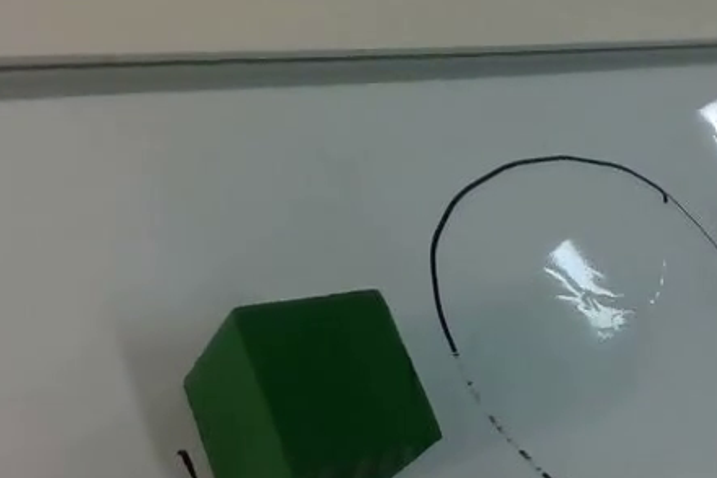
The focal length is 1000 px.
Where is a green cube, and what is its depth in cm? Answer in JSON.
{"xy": [310, 408], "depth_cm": 26.4}
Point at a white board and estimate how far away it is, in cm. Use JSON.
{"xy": [90, 229], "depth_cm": 32.3}
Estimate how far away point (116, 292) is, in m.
0.316
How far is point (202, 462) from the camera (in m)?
0.302
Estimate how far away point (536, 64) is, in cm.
47.5
